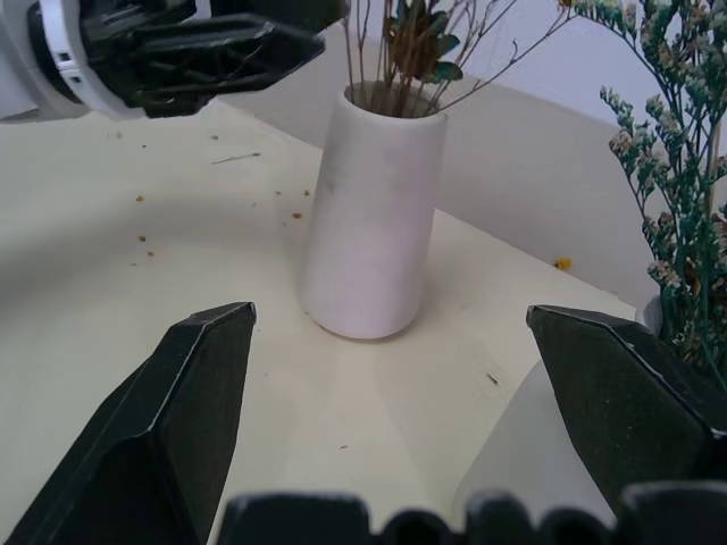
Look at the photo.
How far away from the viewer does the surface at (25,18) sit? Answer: 18 centimeters
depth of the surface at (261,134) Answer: 49 centimeters
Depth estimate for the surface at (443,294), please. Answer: 34 centimeters
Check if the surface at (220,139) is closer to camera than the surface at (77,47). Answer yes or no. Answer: no
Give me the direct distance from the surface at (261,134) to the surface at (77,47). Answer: 32 centimeters
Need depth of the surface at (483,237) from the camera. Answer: 40 centimeters
